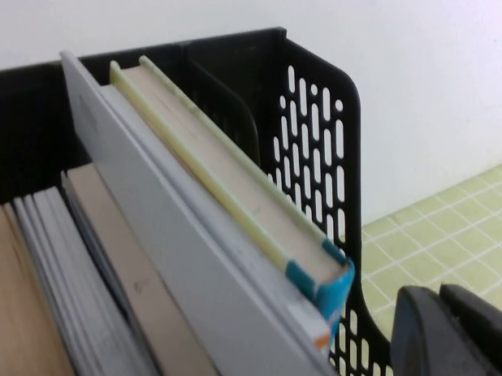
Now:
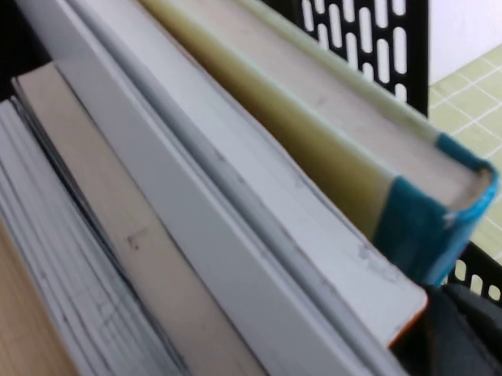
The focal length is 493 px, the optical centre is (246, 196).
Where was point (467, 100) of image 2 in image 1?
[416, 230]
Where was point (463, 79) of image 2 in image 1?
[414, 212]
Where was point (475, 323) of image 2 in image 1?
on the gripper
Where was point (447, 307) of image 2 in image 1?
on the gripper
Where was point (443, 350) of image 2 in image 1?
on the gripper
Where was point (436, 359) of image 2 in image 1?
on the gripper
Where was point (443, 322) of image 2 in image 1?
on the gripper
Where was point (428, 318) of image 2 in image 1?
on the gripper
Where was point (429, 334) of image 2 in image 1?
on the gripper
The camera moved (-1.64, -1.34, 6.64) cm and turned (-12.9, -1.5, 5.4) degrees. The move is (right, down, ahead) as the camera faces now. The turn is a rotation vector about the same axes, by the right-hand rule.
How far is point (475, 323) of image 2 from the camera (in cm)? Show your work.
Same point in image 1: it moves with the camera, so can't triangulate
Depth by eye ≈ 9.4 cm
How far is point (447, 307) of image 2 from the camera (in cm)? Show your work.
Same point in image 1: it moves with the camera, so can't triangulate
Depth by eye ≈ 9.9 cm
